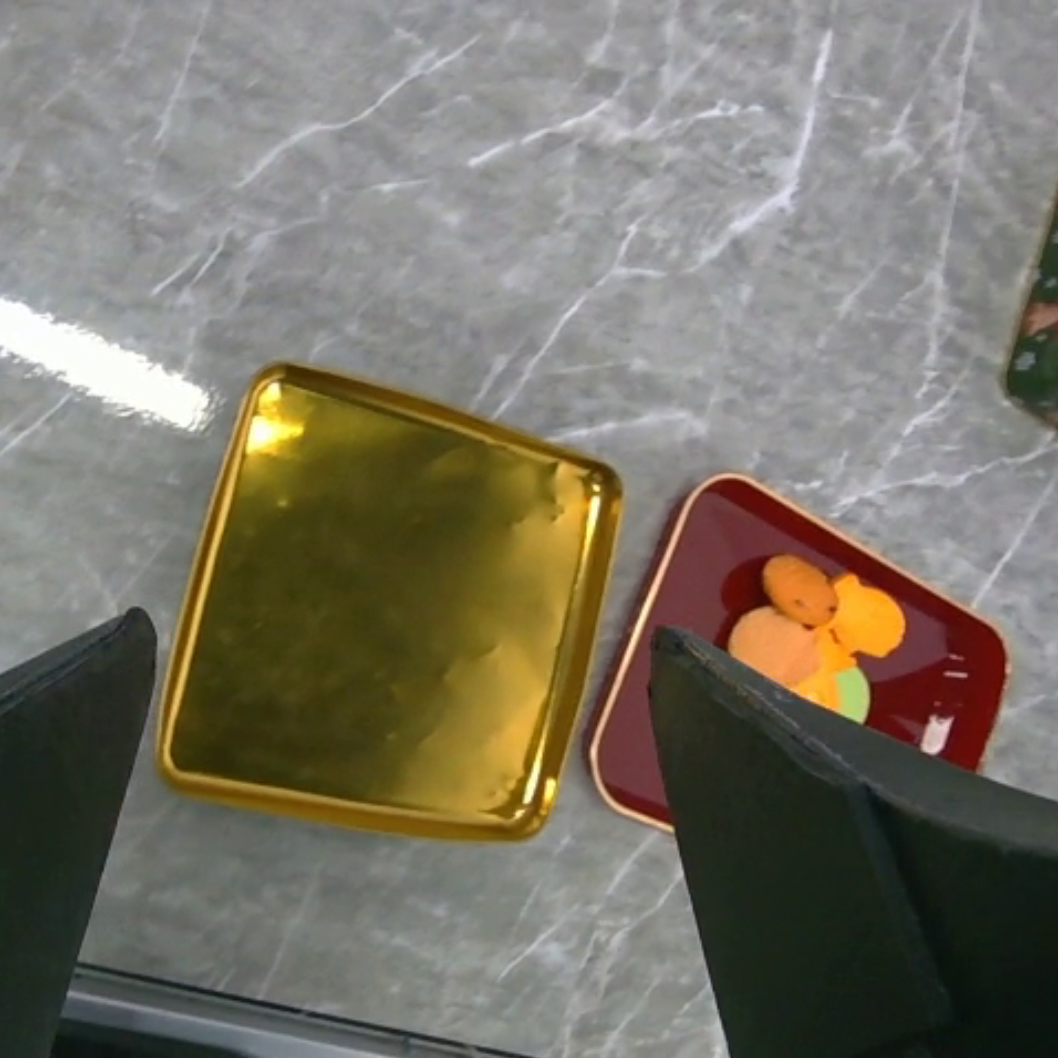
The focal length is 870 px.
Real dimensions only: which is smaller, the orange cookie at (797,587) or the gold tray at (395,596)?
the orange cookie
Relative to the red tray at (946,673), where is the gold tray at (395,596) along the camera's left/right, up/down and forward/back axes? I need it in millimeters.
left: 304 mm, up: 51 mm and back: 110 mm
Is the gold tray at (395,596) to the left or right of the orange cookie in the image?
left
